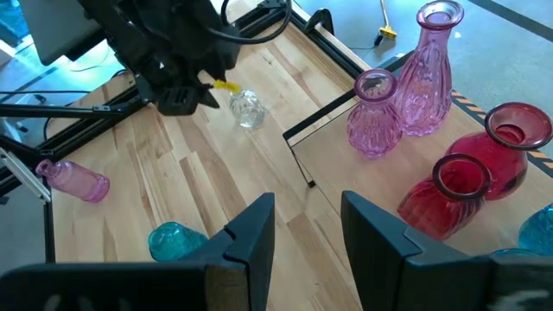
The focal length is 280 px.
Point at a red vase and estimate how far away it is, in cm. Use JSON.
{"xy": [519, 130], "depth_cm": 21.7}
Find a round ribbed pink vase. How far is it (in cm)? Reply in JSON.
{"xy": [373, 126], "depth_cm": 29.5}
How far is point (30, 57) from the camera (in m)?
2.94
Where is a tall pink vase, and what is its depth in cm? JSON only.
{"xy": [423, 98], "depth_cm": 29.4}
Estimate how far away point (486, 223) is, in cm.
27.7
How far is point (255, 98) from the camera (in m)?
0.59
